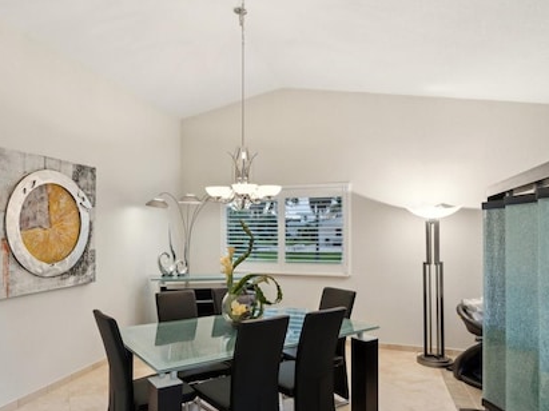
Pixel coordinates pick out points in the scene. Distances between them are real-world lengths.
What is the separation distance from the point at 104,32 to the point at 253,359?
3.00 metres

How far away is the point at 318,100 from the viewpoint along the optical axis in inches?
219

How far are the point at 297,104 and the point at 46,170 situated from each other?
3343 mm

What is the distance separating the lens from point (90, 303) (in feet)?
12.9

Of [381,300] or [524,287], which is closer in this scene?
[524,287]

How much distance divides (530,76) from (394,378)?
305 centimetres

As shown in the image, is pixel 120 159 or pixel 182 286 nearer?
pixel 120 159

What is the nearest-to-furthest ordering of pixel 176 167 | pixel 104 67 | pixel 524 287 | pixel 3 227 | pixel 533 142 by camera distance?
pixel 524 287 < pixel 3 227 < pixel 104 67 < pixel 533 142 < pixel 176 167

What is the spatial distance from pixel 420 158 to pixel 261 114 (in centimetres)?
210

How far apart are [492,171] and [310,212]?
208 centimetres

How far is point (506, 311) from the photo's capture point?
247cm

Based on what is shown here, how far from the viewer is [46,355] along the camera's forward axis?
335 centimetres

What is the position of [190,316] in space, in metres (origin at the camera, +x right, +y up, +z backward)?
(-0.77, -1.01, -3.60)

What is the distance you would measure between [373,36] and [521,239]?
2144 millimetres

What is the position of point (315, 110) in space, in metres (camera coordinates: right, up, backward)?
(0.50, 1.23, -5.56)

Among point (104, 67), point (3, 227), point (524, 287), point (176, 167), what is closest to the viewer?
point (524, 287)

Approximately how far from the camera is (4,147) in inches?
120

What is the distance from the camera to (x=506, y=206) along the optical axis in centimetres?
248

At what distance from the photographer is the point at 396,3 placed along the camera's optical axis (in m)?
3.08

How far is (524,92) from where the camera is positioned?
4.57 metres

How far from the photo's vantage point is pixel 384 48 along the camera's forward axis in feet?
12.8

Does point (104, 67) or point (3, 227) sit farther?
point (104, 67)

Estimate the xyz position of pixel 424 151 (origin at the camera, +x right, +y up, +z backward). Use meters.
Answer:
(1.73, 0.63, -5.21)
